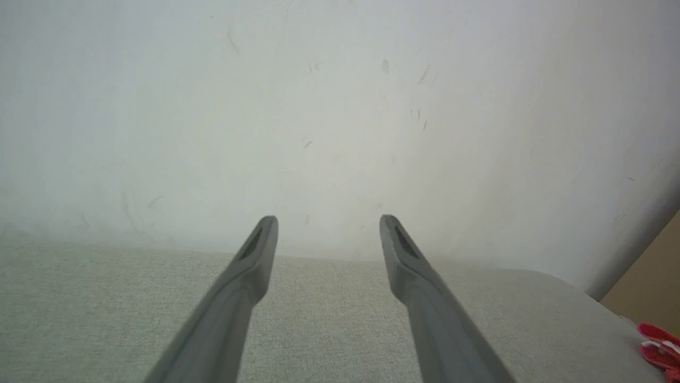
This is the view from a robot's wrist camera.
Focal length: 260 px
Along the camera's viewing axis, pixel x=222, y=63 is 0.324 metres out.
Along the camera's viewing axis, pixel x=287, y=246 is 0.460 metres out.
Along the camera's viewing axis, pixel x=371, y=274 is 0.316 metres out.
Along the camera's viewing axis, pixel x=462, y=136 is 0.457 metres out.
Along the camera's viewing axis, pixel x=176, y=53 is 0.308 metres out.
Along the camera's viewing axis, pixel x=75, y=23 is 0.270 metres out.
